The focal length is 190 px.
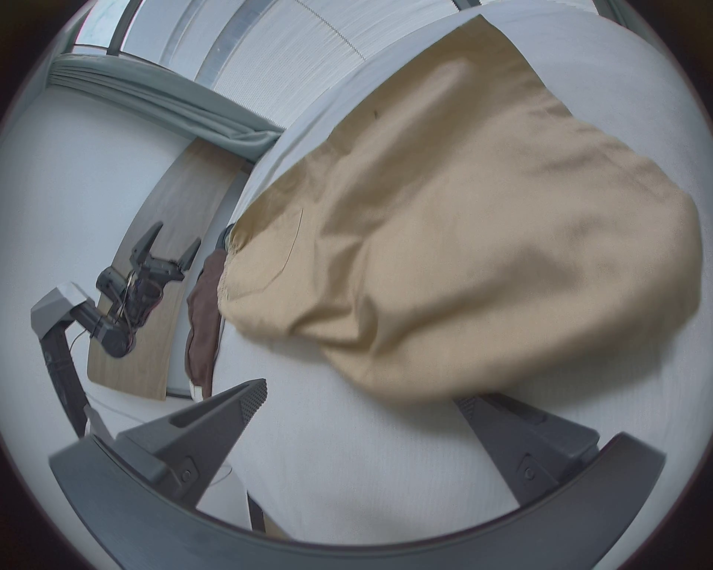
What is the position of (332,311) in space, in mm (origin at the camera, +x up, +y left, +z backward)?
(-15, 14, -113)

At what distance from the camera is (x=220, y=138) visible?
2.726ft

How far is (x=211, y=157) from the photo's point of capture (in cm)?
89.9

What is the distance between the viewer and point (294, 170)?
0.214 meters

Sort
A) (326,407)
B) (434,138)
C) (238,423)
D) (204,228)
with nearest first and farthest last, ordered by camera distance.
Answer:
(238,423) → (434,138) → (326,407) → (204,228)

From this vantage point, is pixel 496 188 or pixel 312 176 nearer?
pixel 496 188

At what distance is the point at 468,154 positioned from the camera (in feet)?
0.291

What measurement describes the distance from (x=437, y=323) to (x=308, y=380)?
0.121 m

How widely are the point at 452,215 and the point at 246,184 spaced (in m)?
1.255

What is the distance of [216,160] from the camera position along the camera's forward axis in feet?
3.036

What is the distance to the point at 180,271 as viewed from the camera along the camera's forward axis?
0.895ft

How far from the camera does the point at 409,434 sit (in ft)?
0.273

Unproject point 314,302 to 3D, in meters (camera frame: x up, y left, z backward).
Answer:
(-0.010, 0.025, -0.117)

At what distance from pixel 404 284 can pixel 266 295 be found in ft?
0.453

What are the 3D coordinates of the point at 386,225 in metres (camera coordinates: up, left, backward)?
(0.037, -0.018, -0.112)

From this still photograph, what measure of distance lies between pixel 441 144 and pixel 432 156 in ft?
0.035

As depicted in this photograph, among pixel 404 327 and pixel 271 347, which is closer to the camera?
pixel 404 327

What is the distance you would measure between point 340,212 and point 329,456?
6.71 inches

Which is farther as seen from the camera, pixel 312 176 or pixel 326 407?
pixel 312 176

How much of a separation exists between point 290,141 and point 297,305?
732mm

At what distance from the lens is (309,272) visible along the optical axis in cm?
14.5

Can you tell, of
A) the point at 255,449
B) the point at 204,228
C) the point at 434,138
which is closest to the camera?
the point at 434,138

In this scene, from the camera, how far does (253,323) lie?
0.167m
